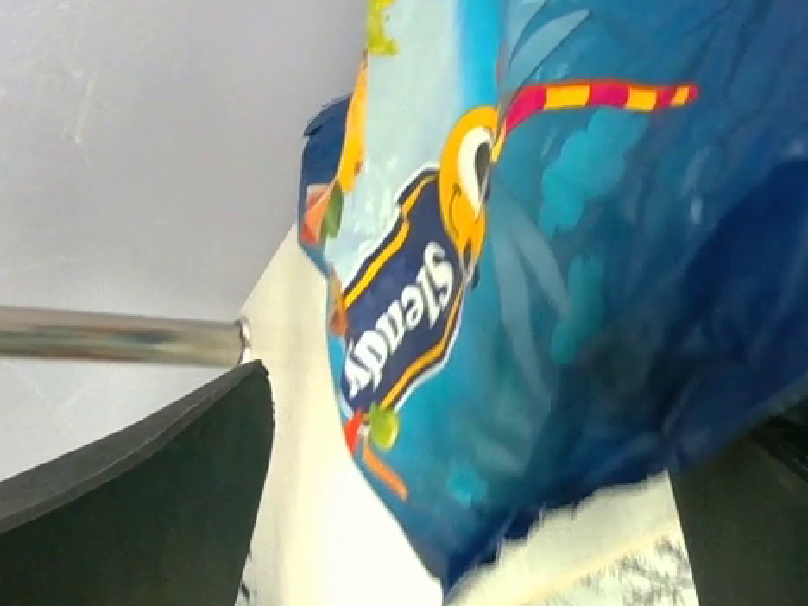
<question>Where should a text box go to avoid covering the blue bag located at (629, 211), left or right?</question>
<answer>left</answer>
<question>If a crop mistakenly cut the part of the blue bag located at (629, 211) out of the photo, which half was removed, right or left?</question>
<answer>right</answer>
